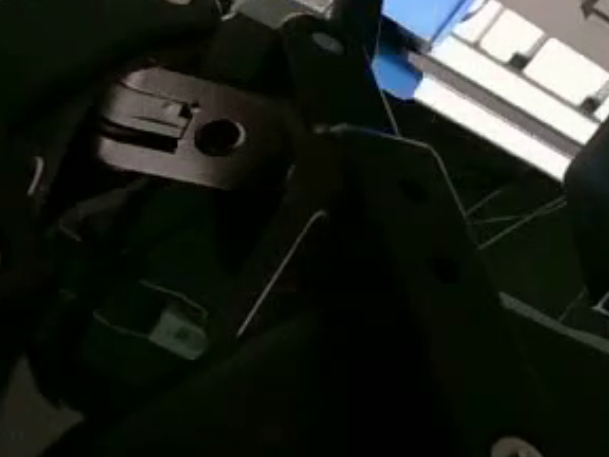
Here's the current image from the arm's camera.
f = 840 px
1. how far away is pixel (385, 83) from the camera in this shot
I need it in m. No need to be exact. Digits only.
0.18
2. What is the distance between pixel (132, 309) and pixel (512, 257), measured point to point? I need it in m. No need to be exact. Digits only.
0.72
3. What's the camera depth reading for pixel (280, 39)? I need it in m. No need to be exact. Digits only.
0.11
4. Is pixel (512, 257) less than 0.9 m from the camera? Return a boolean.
false
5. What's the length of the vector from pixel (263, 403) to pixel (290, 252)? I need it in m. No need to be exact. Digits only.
0.02
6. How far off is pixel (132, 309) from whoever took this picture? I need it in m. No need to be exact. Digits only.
1.67
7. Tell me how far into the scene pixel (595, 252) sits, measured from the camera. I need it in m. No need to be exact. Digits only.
0.13
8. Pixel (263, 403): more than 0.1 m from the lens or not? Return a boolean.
false
